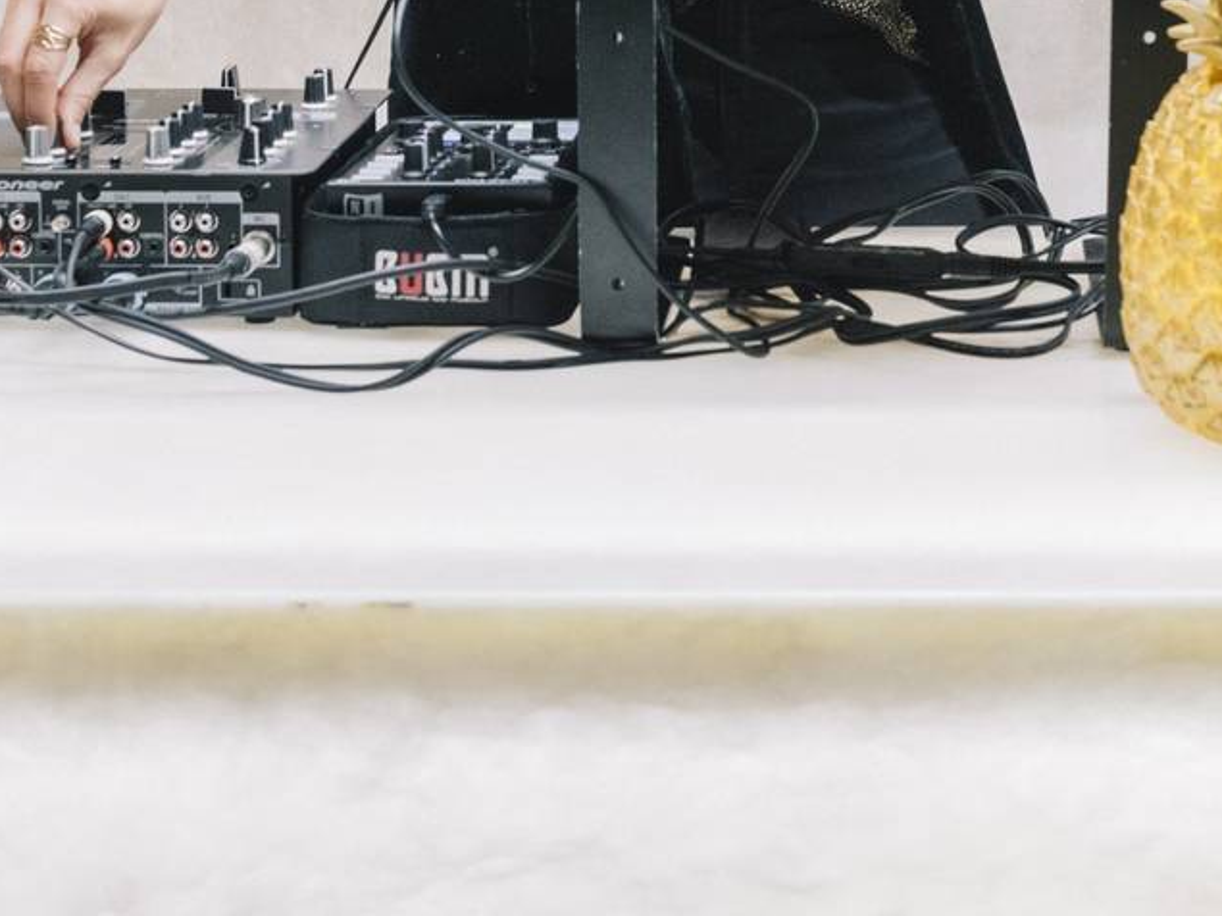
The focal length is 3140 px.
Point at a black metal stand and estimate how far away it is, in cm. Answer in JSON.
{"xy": [637, 110], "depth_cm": 154.2}
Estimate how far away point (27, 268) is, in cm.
158.5
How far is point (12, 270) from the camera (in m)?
1.584
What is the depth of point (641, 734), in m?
1.281
